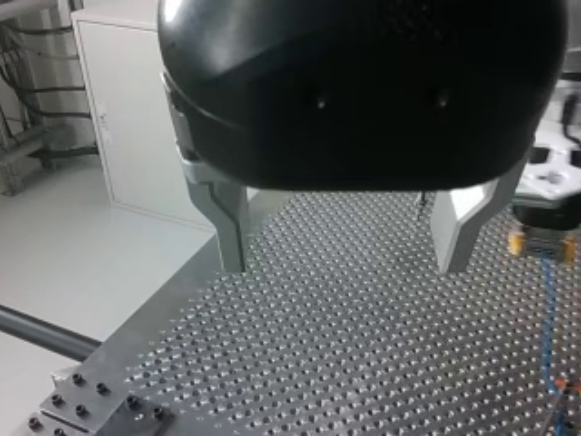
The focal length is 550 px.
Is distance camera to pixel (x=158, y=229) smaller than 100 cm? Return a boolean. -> false
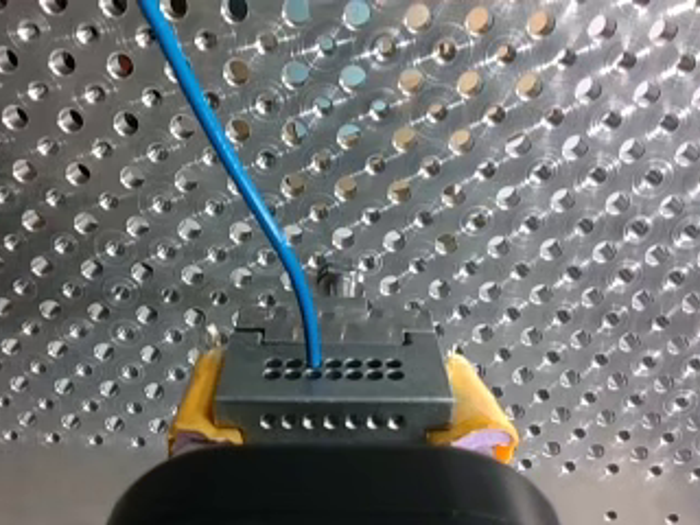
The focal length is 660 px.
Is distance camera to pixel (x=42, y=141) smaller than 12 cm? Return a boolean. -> false
